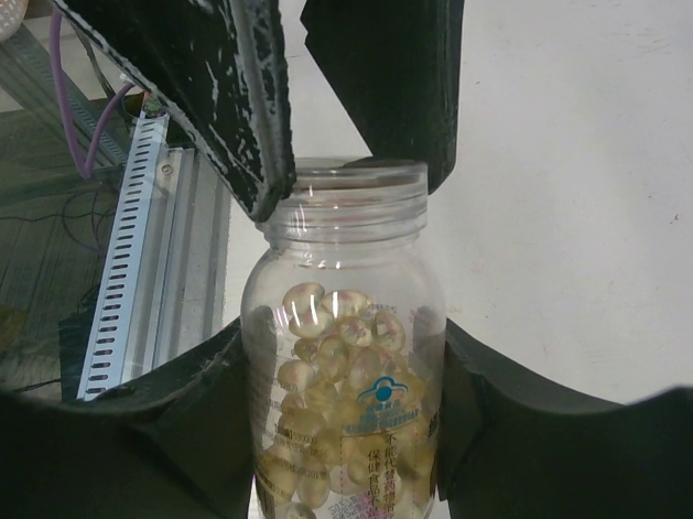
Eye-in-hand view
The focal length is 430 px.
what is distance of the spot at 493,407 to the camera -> 73 mm
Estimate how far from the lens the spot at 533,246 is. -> 377 mm
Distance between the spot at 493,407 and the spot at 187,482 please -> 53 mm
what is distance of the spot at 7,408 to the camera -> 38 mm
